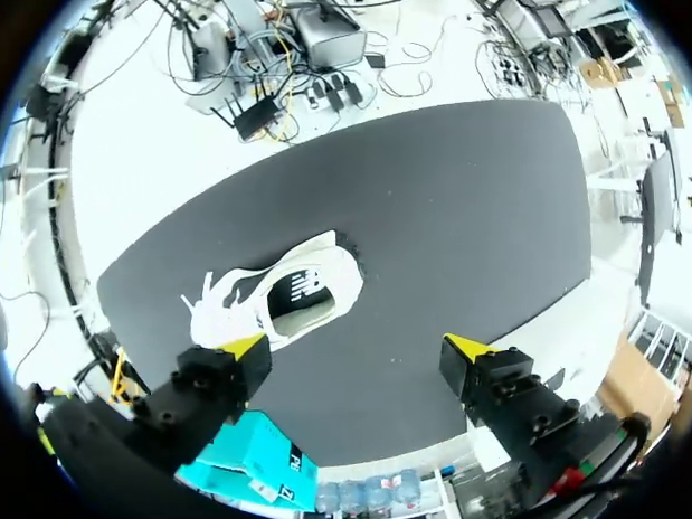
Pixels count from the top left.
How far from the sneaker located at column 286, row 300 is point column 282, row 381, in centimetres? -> Roughly 17.7 cm.
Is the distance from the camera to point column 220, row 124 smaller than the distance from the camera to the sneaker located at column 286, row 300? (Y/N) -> N
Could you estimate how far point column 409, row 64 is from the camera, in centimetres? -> It's 85.8 cm away.
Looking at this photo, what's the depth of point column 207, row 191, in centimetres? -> Depth: 29.6 cm.
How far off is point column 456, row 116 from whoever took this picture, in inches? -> About 10.6 in.
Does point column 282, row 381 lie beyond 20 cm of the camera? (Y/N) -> Y
